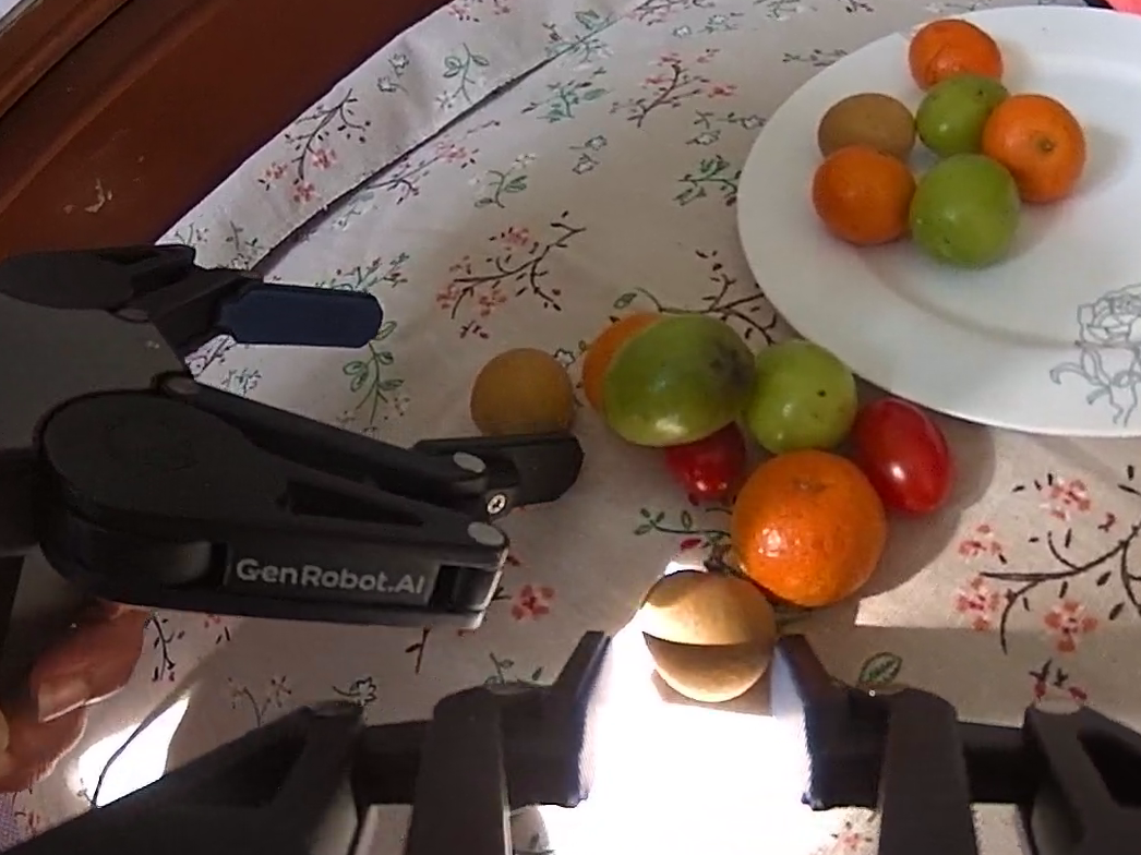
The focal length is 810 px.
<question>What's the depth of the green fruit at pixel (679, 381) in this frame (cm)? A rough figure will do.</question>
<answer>17 centimetres</answer>
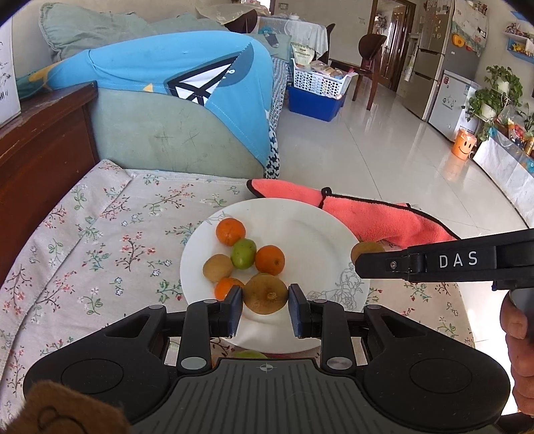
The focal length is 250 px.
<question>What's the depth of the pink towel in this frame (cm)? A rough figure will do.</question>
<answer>31 centimetres</answer>
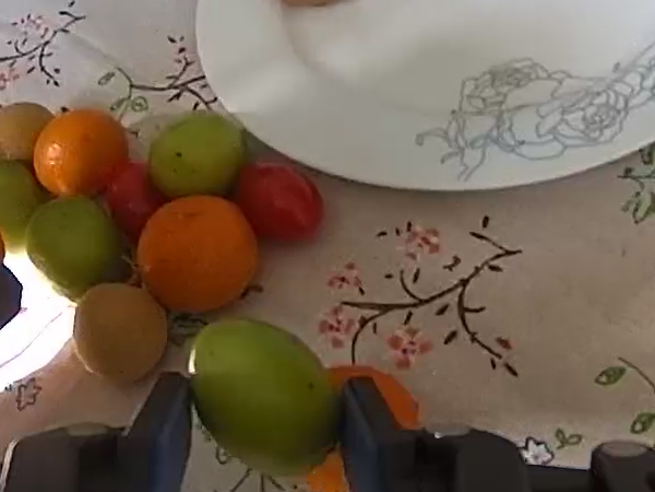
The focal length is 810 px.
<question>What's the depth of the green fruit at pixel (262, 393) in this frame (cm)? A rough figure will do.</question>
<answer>14 centimetres</answer>
